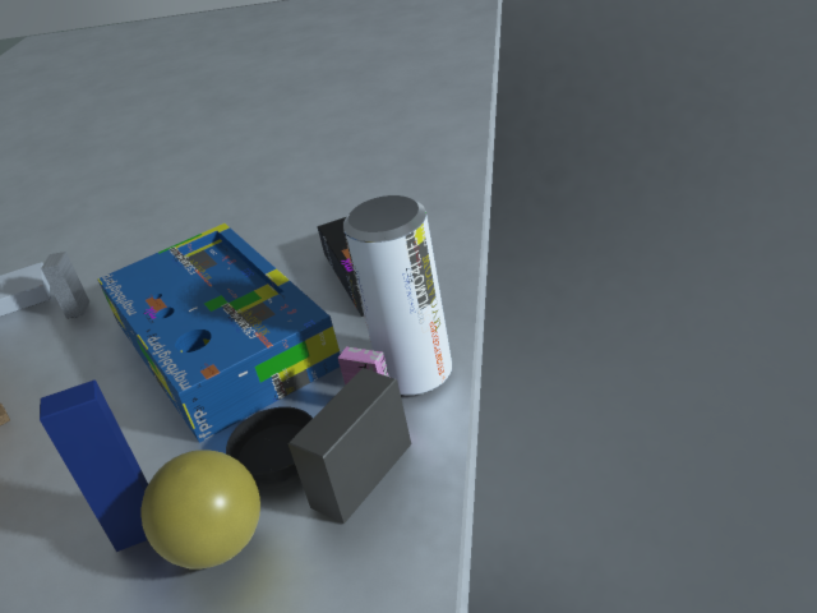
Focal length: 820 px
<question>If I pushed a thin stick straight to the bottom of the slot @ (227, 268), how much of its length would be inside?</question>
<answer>0.9 cm</answer>
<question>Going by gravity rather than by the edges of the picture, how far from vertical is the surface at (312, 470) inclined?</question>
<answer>0 degrees</answer>
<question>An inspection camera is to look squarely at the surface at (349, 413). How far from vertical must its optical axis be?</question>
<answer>0 degrees</answer>
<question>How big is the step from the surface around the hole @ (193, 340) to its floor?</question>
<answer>1.5 cm</answer>
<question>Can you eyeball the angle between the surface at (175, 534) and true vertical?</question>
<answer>26 degrees</answer>
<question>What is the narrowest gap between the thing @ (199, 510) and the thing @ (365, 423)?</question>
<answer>2.5 cm</answer>
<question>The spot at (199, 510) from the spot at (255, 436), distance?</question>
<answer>12.0 cm</answer>
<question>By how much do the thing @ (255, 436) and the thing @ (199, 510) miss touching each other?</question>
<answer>1.3 cm</answer>
